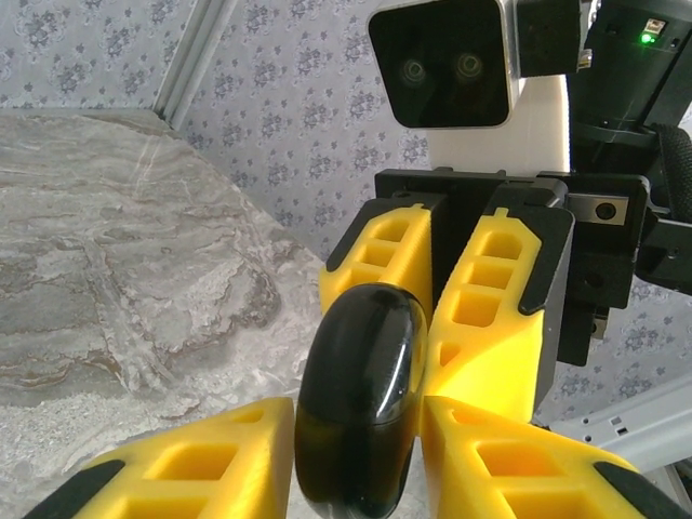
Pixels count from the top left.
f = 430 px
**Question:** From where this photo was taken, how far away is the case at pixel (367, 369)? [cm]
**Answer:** 7.3 centimetres.

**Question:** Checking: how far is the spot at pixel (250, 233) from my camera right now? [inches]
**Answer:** 25.7 inches.

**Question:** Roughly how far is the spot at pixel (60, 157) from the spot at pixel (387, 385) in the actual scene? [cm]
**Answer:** 59.9 centimetres.

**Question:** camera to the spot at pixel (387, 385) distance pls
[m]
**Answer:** 0.072 metres.

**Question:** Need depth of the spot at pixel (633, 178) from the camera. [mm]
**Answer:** 129 millimetres.

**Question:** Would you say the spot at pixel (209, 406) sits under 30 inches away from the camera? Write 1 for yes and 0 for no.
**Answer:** 1

